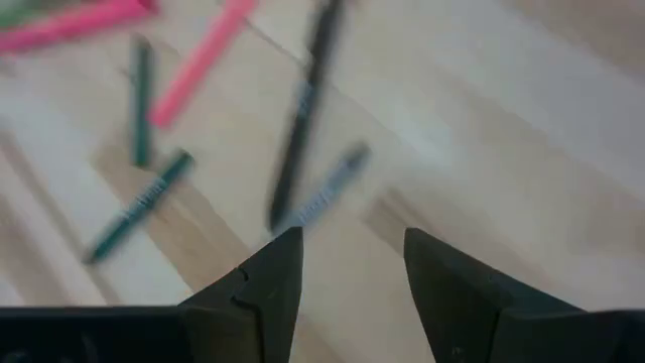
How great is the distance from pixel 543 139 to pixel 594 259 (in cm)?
5.5

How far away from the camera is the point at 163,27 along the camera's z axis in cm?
21.2

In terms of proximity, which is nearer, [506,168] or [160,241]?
[506,168]

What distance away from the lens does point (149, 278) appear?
0.18 metres

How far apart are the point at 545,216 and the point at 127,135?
9.12 inches

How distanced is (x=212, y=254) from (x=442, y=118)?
5.44 inches

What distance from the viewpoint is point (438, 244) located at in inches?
3.61

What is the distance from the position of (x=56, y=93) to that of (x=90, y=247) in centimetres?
11.3

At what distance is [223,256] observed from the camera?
17.3 cm

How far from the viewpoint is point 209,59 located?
19.9 cm

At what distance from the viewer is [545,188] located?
0.15 meters

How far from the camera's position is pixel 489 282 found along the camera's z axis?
0.07 metres

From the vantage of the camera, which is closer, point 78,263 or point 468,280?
point 468,280

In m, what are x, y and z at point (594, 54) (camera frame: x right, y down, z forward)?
(0.127, -0.060, 0.153)

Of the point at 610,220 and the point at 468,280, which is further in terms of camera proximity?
the point at 610,220

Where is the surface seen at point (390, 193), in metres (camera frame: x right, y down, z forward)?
(0.033, 0.005, 0.161)

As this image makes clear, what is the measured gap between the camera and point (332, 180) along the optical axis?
168mm
